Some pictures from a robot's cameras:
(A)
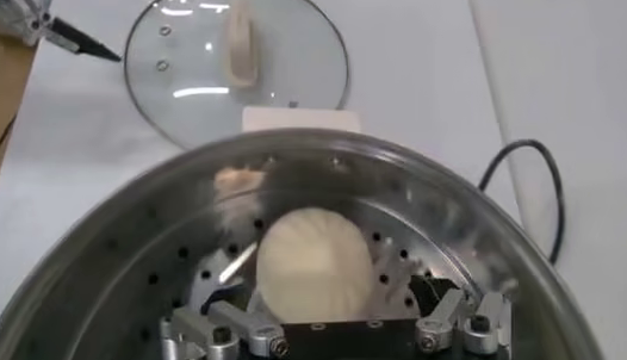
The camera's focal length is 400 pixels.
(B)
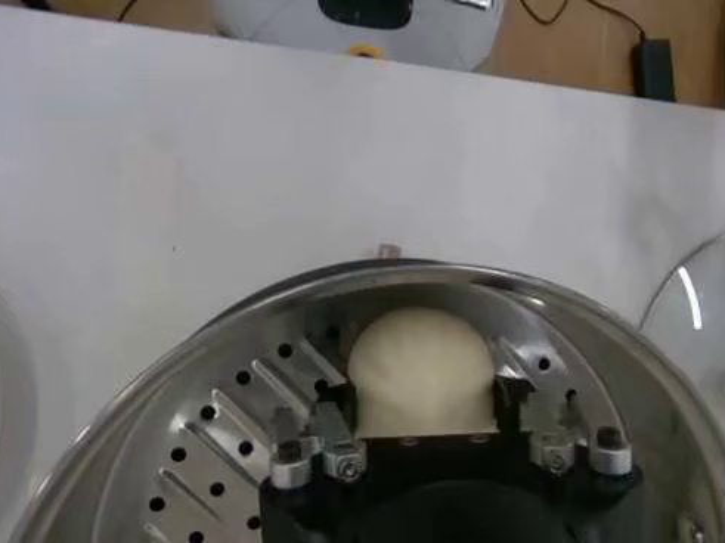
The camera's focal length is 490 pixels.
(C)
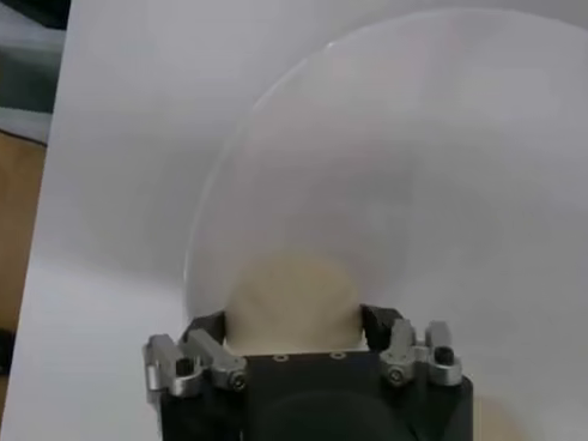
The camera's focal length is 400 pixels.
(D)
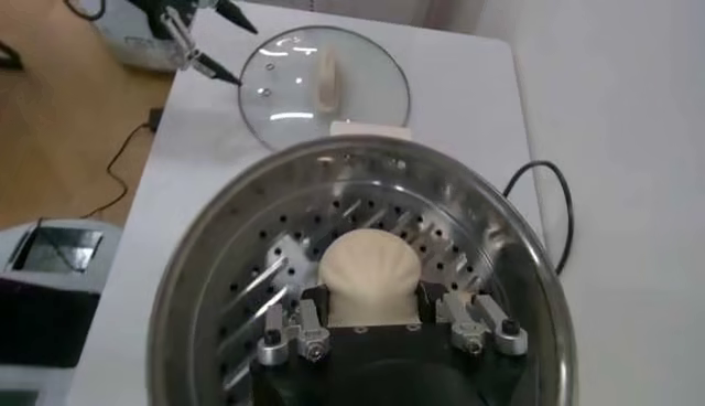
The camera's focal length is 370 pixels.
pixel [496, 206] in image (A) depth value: 22.0 cm
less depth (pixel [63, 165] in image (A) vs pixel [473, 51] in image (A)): pixel [63, 165] in image (A)
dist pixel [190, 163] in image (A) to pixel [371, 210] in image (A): 12.4 cm
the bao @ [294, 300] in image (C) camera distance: 22.3 cm
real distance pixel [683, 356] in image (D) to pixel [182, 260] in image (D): 42.8 cm
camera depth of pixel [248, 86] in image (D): 57.0 cm
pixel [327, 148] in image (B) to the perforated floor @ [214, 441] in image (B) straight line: 23.1 cm
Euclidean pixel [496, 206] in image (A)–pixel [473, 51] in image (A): 39.1 cm
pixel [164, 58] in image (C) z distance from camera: 24.7 cm
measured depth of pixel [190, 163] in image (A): 23.6 cm
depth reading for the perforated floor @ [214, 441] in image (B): 22.9 cm
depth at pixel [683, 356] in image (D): 32.4 cm
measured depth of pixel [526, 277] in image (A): 21.2 cm
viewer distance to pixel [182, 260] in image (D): 24.9 cm
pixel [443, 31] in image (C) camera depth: 23.3 cm
